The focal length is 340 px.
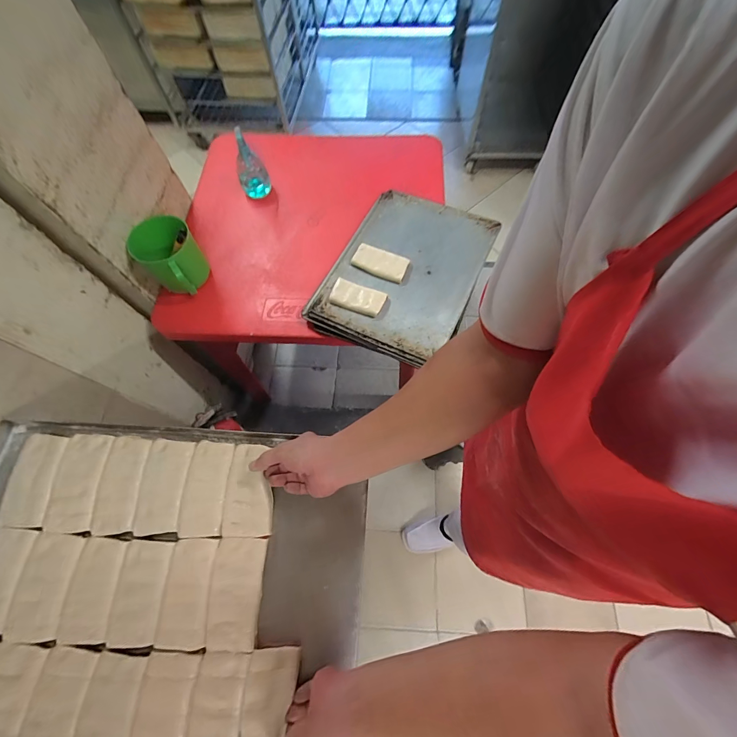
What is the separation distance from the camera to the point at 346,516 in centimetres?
52.1

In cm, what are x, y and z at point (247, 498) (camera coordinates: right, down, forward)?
(-18.4, 19.7, 51.4)

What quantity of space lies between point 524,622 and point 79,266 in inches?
63.63

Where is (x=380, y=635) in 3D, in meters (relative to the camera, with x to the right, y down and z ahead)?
(0.040, 0.909, 1.153)

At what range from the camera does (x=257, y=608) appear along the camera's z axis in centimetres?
46.0

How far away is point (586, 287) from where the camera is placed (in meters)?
0.216

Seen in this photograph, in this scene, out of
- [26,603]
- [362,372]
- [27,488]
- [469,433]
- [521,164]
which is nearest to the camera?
[469,433]

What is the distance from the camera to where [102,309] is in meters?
0.783

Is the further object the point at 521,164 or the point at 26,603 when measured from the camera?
the point at 521,164

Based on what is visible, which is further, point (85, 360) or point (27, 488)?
point (85, 360)

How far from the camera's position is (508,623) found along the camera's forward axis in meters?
1.156

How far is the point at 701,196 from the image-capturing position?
0.526 feet

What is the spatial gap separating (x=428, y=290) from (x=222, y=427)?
2.416 feet

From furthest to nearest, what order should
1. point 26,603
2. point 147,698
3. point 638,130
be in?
point 26,603 > point 147,698 > point 638,130

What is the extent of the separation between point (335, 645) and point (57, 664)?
14.44 inches

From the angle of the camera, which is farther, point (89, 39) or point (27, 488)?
point (89, 39)

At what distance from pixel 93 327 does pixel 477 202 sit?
2.073m

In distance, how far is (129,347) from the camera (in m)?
0.863

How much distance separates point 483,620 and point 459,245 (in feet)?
4.063

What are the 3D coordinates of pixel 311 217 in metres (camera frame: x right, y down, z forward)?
(-0.172, -0.458, 1.029)

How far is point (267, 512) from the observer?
50.9 cm

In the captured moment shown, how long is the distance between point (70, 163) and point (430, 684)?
1012 mm

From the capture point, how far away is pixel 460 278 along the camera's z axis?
0.860 meters
